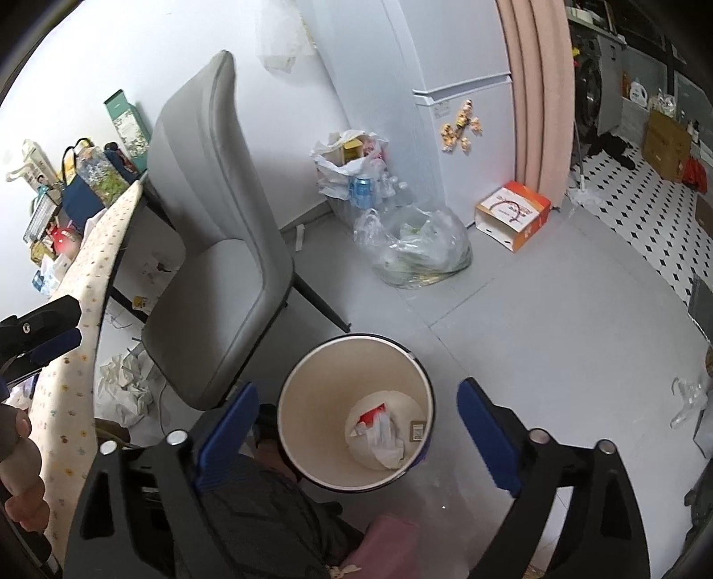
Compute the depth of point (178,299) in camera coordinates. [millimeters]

623 mm

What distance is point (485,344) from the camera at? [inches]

30 in

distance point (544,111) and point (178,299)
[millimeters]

1303 mm

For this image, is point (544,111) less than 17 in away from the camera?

no

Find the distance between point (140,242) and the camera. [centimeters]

92 cm

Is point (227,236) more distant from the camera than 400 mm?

yes

